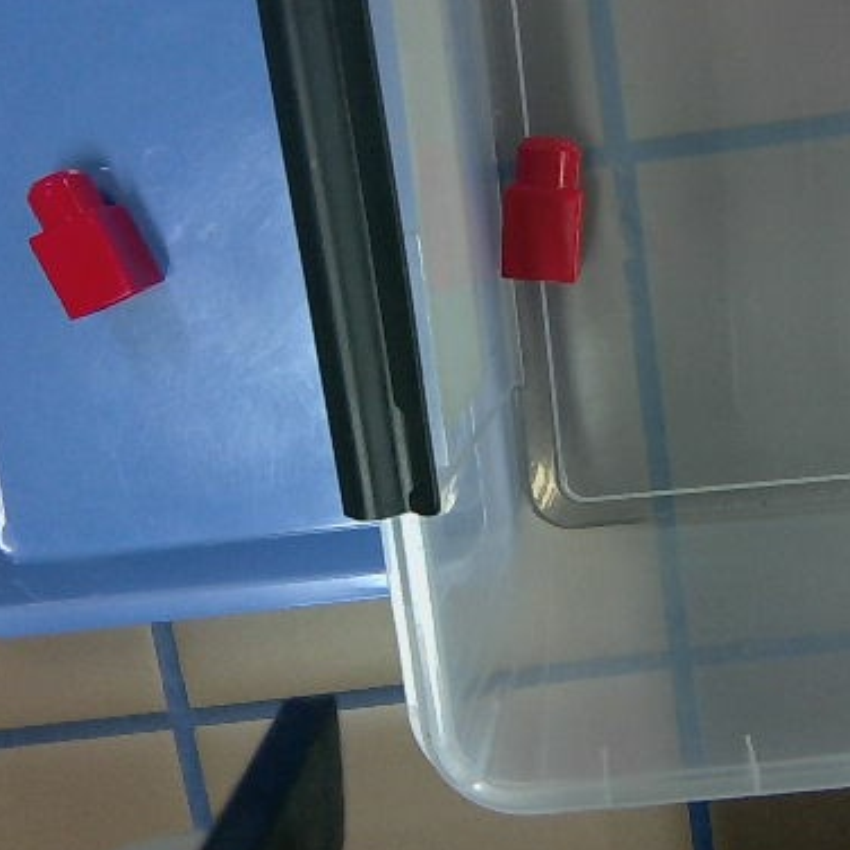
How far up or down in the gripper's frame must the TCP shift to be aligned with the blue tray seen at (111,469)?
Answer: Down: 0.035 m.
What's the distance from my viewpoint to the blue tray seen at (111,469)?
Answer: 0.468 m.
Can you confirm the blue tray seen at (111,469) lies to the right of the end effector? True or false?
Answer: False.
